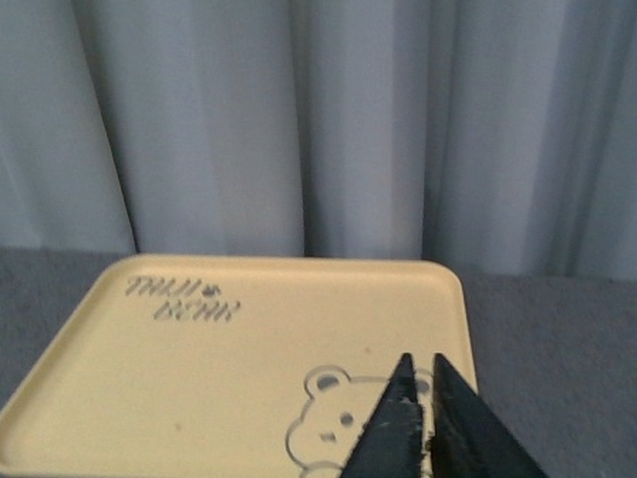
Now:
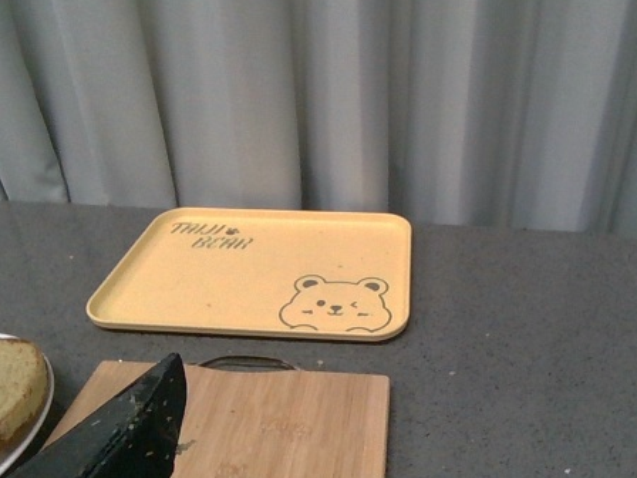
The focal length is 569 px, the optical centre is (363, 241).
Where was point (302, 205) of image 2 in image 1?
[305, 249]
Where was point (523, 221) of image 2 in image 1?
[601, 265]
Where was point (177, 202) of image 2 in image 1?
[135, 244]
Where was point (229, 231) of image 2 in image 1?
[207, 290]
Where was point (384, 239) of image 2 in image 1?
[426, 302]
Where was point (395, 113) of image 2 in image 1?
[436, 123]
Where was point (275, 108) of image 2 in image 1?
[268, 120]
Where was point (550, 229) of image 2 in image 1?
out of view
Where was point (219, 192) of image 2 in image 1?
[192, 233]
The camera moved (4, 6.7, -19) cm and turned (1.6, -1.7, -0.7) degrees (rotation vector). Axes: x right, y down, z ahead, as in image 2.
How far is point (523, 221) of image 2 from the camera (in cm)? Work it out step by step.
In image 1: (601, 265)
Lens distortion: small
With the camera's turn undone = (601, 265) rotated by (-1.6, 1.7, 0.7) degrees = (621, 284)
Parallax in x = 621 − 523 = 98 px
Pixels from centre = 621 − 363 = 258 px
Depth = (focal length × move right − pixels from centre × move ahead) / parallax = (569 × 4 − 258 × (-19)) / 98 = (2276 − (-4902)) / 98 = 7178 / 98 = 73.2 cm
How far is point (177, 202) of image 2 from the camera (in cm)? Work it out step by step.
In image 1: (135, 244)
Lens distortion: small
With the camera's turn undone = (135, 244) rotated by (-1.6, 1.7, 0.7) degrees = (154, 257)
Parallax in y = 257 − 202 = 55 px
Pixels from centre = 257 − 241 = 16 px
Depth = (focal length × move down − pixels from centre × move ahead) / parallax = (569 × 6.7 − 16 × (-19)) / 55 = (3812.3 − (-304)) / 55 = 4116.3 / 55 = 74.8 cm
